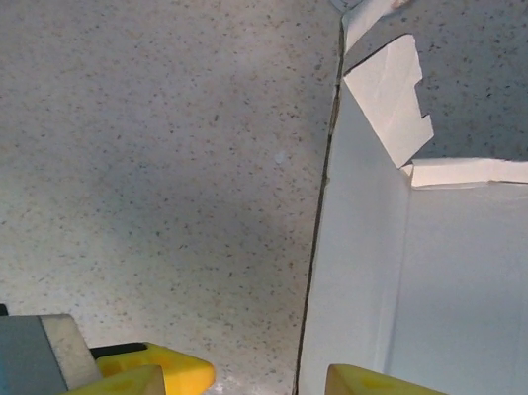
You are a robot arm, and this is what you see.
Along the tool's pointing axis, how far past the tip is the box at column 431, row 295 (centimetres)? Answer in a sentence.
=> Counting only the direction the gripper points, the box at column 431, row 295 is ahead of the jaw tips by 13.7 cm.
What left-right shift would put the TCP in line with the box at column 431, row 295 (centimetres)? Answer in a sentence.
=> The lateral shift required before the jaws line up with the box at column 431, row 295 is 12.1 cm right.
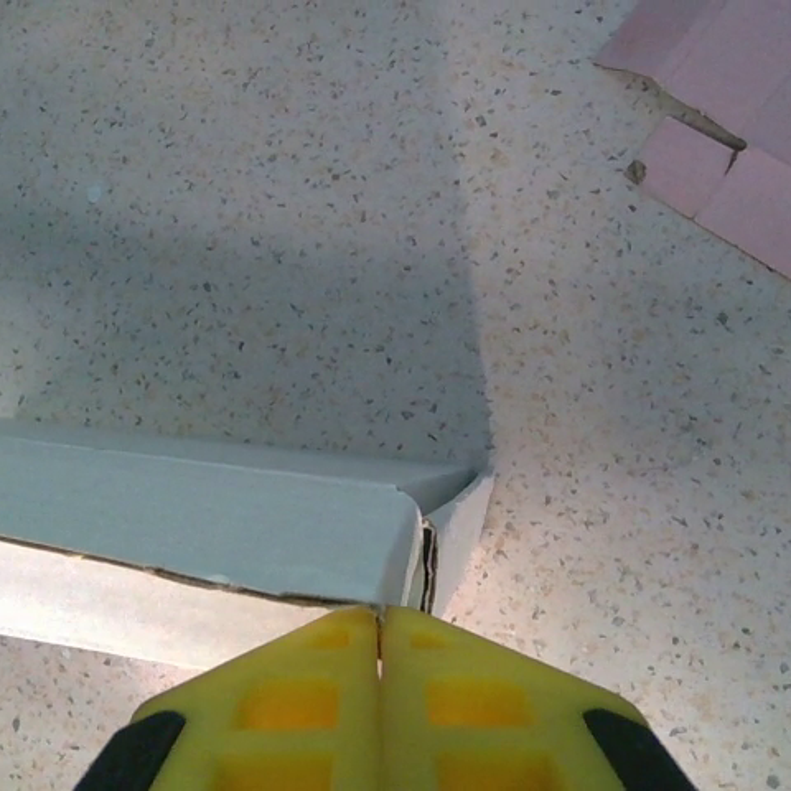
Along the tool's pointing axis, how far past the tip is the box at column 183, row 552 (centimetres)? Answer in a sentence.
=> Counting only the direction the gripper points, the box at column 183, row 552 is ahead of the jaw tips by 1.5 cm.
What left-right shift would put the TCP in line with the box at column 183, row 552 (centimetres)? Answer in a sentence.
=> The lateral shift required before the jaws line up with the box at column 183, row 552 is 3.2 cm left.
